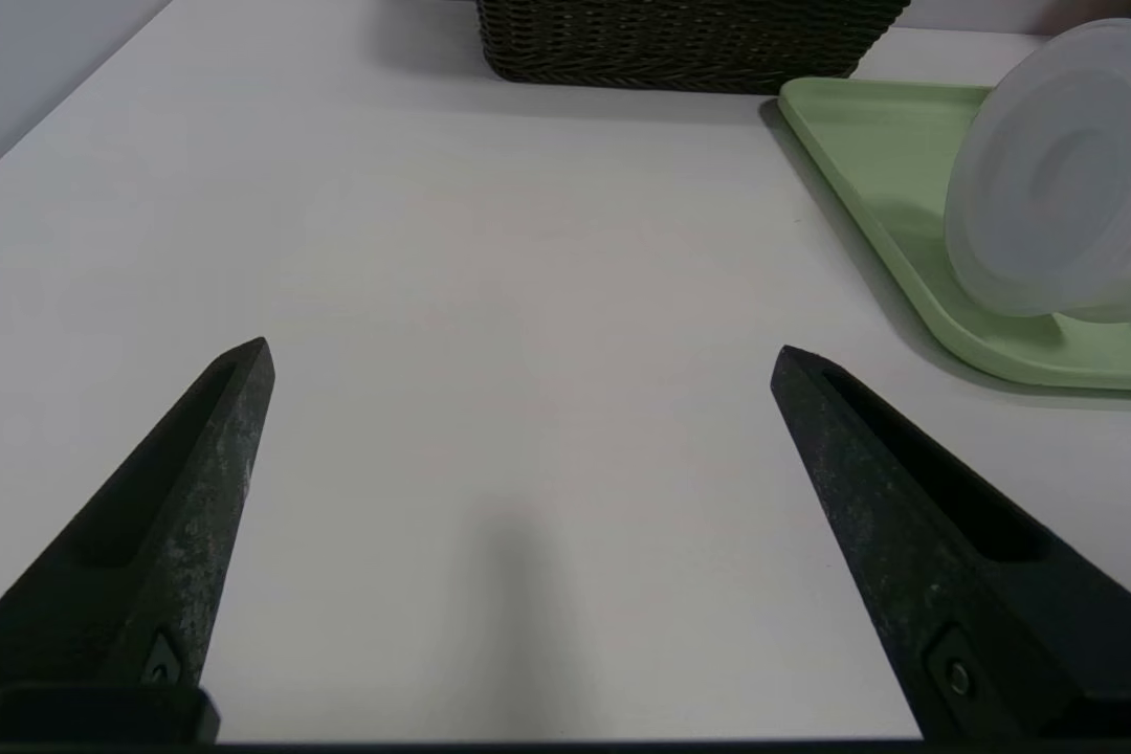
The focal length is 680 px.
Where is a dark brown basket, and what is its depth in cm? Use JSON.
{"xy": [697, 45], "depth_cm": 40.8}
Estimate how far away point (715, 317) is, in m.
0.271
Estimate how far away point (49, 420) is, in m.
0.220
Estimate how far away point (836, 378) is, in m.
0.110
